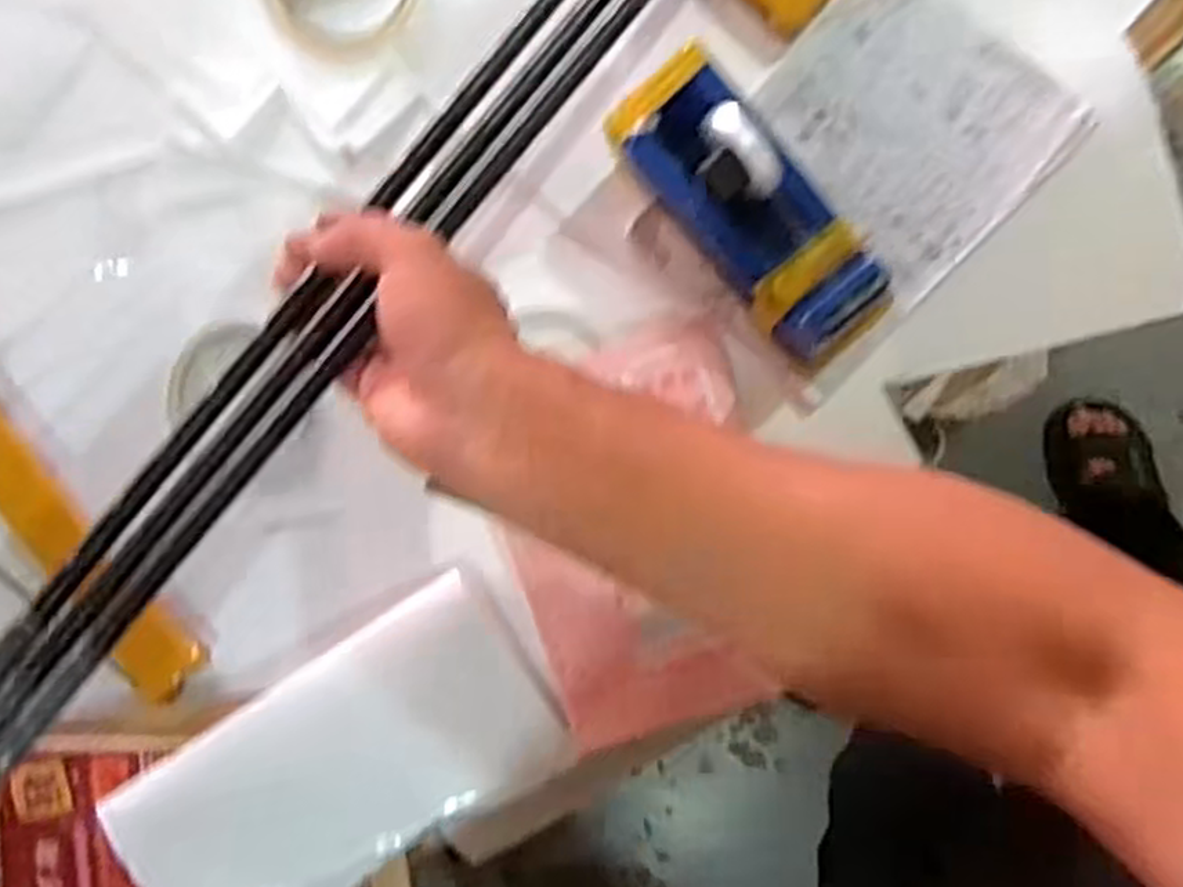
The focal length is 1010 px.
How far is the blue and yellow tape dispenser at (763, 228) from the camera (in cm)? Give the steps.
Edge pixels: (645, 81), (857, 338)
Real size ≈ 16.2 cm
Apparent size = sqrt((857 - 645)^2 + (338 - 81)^2) = 333 px
Distance from the camera = focal length * real size / apparent size = 1010 * 16.2 / 333 = 49.1 cm
